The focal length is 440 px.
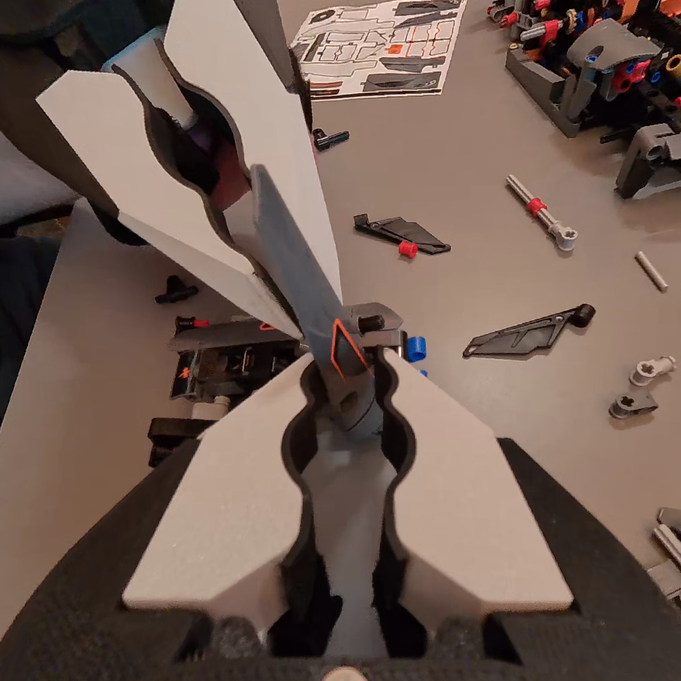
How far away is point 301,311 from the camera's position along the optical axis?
0.113m

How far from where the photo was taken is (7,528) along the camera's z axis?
189mm

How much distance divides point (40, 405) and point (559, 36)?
398 mm

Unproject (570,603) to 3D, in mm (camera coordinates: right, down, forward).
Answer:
(33, 39, 58)

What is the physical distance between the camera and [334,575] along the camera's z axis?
15.2cm

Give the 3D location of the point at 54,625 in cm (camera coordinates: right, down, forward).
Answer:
(-3.9, 3.9, 5.6)

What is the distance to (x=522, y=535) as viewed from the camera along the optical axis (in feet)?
0.224

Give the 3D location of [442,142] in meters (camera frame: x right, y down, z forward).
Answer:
(0.068, -0.125, 0.304)

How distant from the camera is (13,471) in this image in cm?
20.8

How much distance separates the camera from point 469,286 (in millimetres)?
225

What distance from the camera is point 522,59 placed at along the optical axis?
1.058ft

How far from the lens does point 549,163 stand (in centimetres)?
27.0

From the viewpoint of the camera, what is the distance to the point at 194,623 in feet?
0.183
